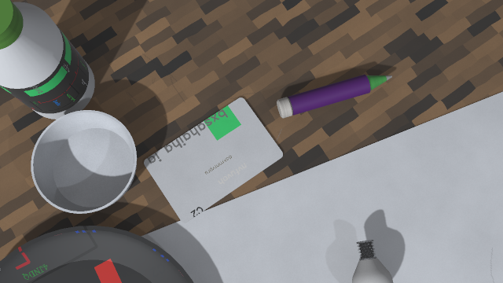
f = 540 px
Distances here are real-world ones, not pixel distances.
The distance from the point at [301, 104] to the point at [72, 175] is 0.169 metres.
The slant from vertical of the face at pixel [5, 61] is 29 deg.
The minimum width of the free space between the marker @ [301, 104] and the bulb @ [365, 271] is 0.098 metres.
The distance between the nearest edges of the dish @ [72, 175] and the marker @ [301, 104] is 0.103 metres.
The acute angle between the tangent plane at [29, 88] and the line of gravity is 0 deg.
